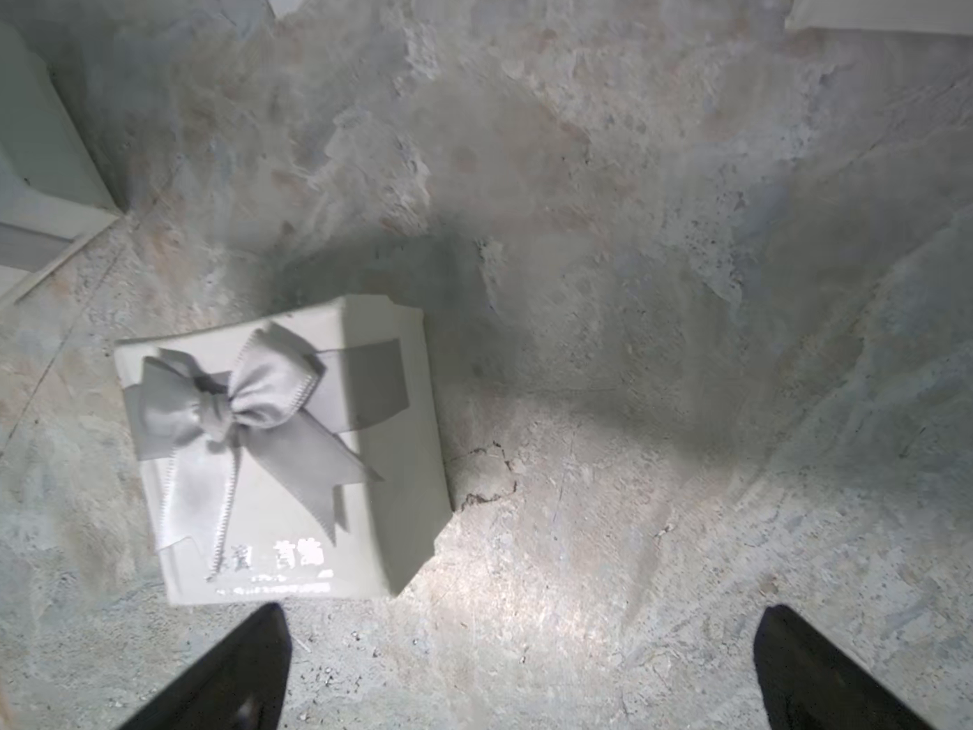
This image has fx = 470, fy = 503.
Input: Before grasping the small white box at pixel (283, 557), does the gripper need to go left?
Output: yep
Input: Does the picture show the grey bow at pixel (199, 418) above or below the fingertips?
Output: above
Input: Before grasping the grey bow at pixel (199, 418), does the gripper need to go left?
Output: yep
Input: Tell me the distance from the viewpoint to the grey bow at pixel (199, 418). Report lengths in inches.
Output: approx. 4.8 inches
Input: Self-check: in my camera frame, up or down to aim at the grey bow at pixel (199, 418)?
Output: up
